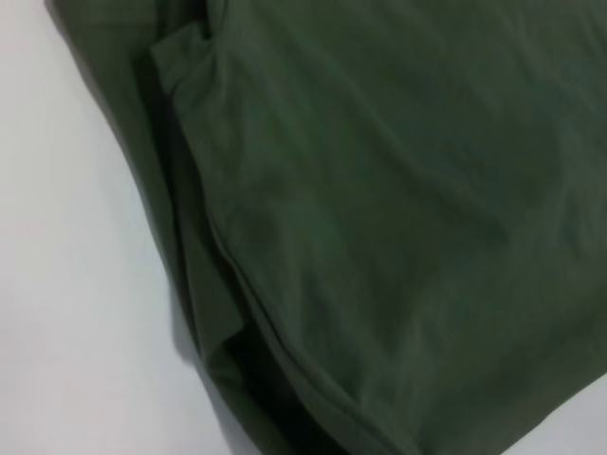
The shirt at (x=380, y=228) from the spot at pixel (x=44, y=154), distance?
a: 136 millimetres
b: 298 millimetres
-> a
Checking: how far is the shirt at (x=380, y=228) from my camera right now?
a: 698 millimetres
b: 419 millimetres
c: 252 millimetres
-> c
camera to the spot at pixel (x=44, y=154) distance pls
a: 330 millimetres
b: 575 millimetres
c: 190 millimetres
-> c
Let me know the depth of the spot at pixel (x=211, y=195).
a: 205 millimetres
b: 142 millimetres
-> a
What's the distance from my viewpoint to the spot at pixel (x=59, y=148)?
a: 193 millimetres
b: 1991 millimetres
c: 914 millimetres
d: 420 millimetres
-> a
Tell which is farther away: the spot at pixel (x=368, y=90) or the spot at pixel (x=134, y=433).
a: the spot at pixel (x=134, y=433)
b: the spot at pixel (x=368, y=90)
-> b
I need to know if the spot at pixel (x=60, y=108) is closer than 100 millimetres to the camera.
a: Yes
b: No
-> b
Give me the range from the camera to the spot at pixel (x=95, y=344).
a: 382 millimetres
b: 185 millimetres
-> b
